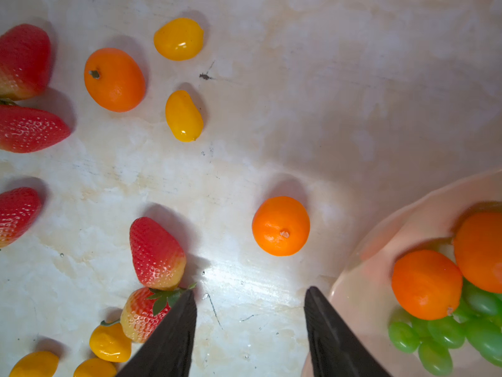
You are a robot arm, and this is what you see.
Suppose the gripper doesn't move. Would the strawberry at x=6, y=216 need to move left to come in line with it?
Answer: no
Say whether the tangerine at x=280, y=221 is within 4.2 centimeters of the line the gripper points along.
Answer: yes
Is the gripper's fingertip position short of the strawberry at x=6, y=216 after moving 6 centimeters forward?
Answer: yes
